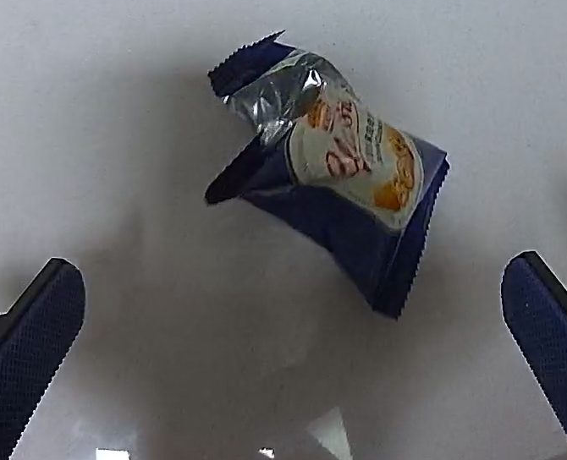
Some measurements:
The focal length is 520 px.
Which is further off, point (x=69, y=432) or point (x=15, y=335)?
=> point (x=69, y=432)
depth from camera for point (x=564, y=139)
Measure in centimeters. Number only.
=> 21.0
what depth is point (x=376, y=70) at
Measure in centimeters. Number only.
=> 19.9
